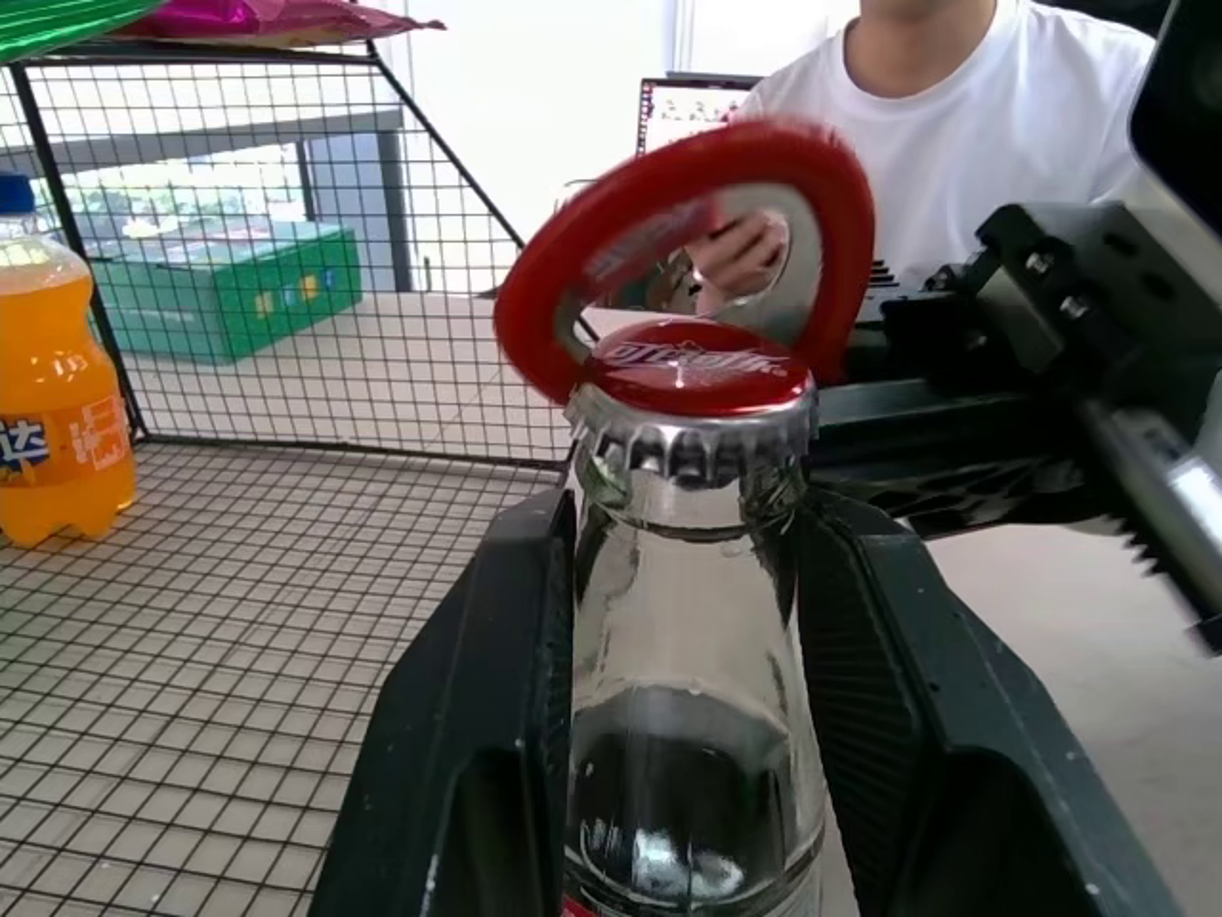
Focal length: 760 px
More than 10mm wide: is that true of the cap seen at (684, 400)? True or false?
true
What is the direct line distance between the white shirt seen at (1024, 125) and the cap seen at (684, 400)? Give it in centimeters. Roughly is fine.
68
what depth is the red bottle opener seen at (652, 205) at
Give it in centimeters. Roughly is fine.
7
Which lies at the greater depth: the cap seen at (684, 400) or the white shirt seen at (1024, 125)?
white shirt
